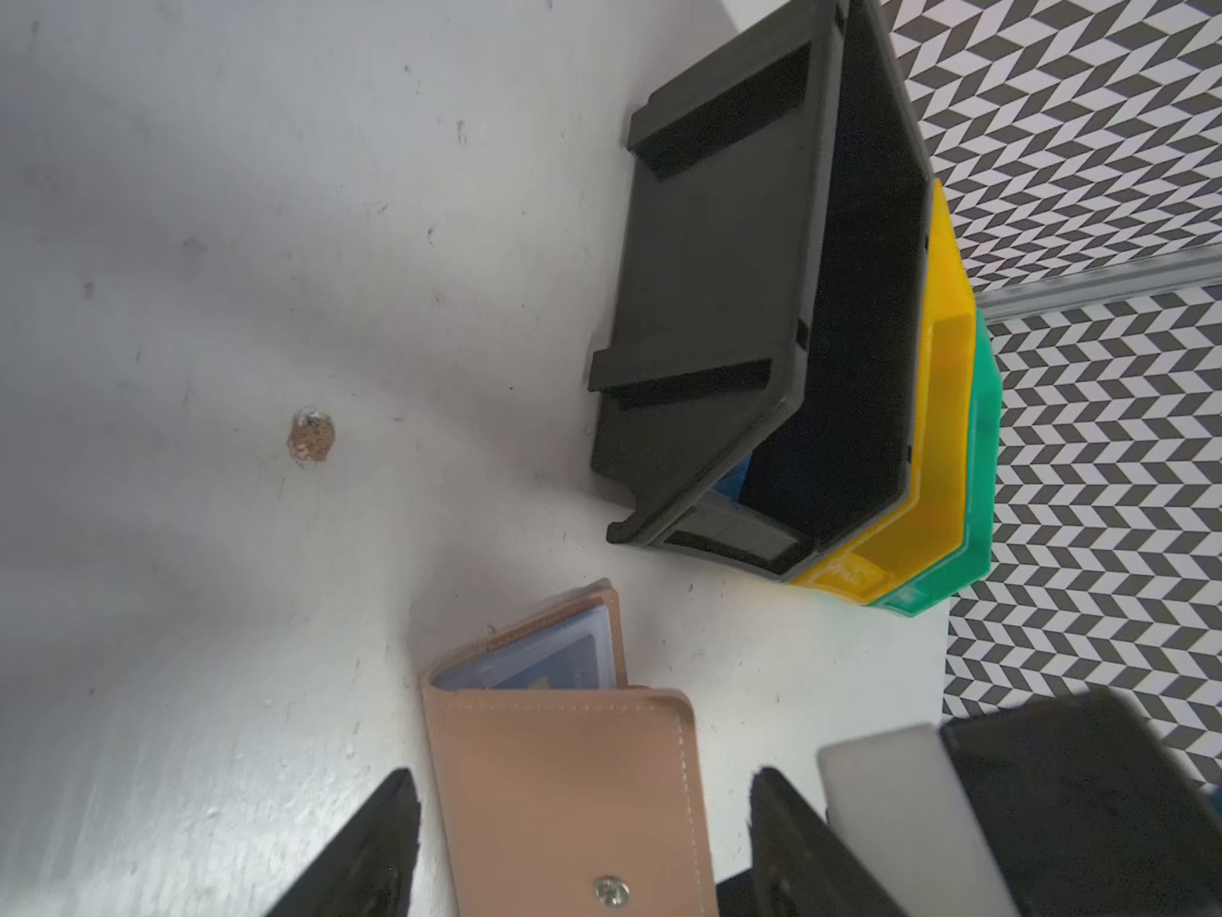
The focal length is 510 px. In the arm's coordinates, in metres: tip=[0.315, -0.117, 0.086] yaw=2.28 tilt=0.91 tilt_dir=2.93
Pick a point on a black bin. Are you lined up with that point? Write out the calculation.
Black bin: pixel (756, 361)
Where the gripper would land if it went straight down: (387, 689)
Offset right in the image ≈ 0.071 m
Offset up in the image ≈ 0.086 m
Image right, in the arm's axes = (cos(yaw), sin(yaw)) = (cos(2.28), sin(2.28)) = (-0.651, 0.759)
Image up, in the arm's axes = (-sin(yaw), cos(yaw)) = (-0.759, -0.651)
Move = offset right × image right + offset up × image up = 0.071 × (-0.651, 0.759) + 0.086 × (-0.759, -0.651) = (-0.111, -0.002) m
New position = tip + move = (0.315, -0.117) + (-0.111, -0.002) = (0.204, -0.119) m
Distance to move = √((-0.111)² + (-0.002)²) = 0.111 m
Lined up (within 0.02 m)? 0.111 ≥ 0.02, so no
